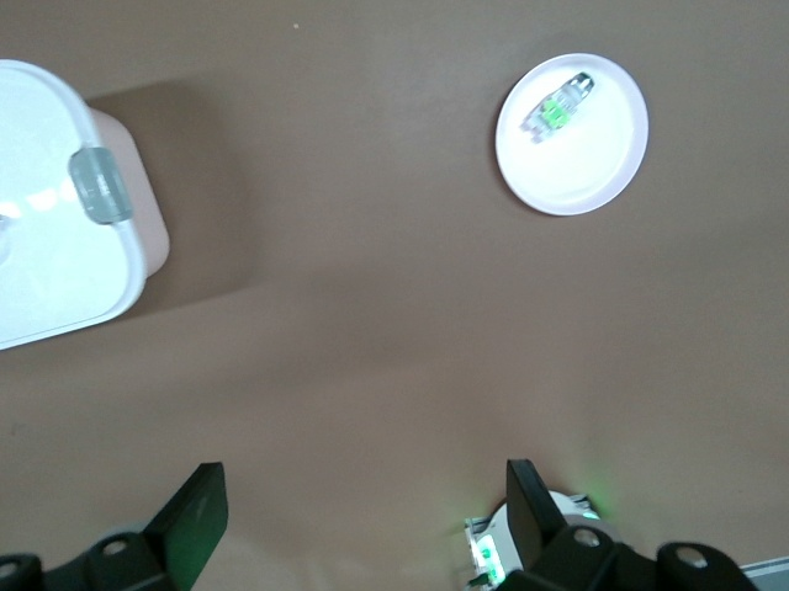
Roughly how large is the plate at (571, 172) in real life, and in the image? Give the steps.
Actual size: about 18.7 cm
Edge pixels: (514, 192), (630, 76)
Size in pixels = sqrt((630 - 514)^2 + (192 - 76)^2) = 164 px
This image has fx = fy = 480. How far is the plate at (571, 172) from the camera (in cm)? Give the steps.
Depth = focal length * actual size / size in pixels = 480 * 18.7 / 164 = 54.7 cm
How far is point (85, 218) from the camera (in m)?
0.436
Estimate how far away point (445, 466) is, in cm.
68.9
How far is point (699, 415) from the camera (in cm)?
68.6
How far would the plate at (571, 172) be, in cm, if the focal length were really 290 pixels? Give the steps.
Depth = focal length * actual size / size in pixels = 290 * 18.7 / 164 = 33.1 cm
